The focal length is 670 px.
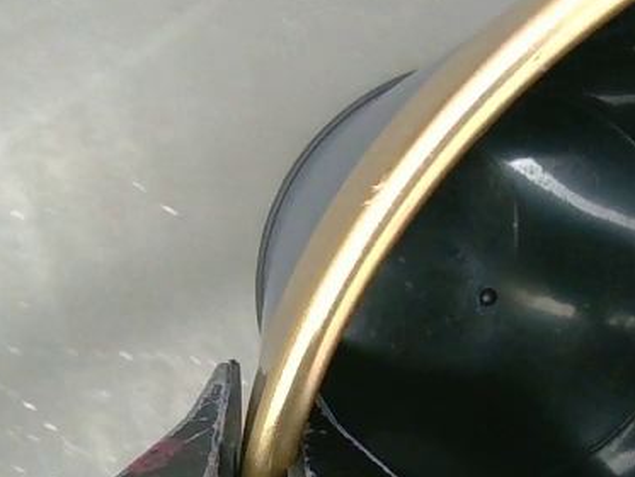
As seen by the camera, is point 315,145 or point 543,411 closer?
point 543,411

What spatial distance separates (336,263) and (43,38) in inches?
11.73

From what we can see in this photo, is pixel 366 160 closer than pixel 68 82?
Yes

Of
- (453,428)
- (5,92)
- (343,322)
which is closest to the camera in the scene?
(343,322)

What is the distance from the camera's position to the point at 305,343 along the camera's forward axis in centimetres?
9.1

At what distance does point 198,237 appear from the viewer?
348mm

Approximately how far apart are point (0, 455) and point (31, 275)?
0.332 ft

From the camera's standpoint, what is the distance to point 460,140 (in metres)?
0.09

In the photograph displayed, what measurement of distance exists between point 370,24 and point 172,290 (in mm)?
170

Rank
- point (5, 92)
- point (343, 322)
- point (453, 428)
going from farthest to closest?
point (5, 92), point (453, 428), point (343, 322)

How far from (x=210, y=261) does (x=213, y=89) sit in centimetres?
8.8

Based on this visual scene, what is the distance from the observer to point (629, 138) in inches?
8.50

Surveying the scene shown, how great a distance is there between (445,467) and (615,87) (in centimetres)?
12.8

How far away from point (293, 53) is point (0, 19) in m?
0.15

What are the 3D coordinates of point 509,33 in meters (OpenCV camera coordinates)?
(0.024, -0.026, 0.088)

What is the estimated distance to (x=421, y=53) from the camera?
1.165 feet

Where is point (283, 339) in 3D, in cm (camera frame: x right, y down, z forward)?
(-0.5, 1.4, 9.4)

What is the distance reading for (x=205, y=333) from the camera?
0.35m

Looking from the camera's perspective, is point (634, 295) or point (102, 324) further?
point (102, 324)

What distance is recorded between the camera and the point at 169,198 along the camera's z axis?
0.34m

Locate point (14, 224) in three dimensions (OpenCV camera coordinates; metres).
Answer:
(-0.156, -0.007, 0.337)

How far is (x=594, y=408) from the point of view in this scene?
22.0 centimetres

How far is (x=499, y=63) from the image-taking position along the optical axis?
8.7 centimetres
